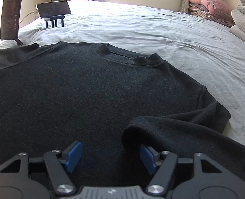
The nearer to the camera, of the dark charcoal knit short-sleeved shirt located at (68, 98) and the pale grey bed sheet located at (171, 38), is the dark charcoal knit short-sleeved shirt.
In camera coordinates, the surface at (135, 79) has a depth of 0.272 m.
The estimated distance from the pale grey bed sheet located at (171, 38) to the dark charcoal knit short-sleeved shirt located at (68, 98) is 0.450 m.
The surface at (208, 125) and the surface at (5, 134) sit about 0.280 m from each other.
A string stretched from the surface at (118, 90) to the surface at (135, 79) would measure 0.044 m.
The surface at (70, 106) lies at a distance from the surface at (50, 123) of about 0.039 m.
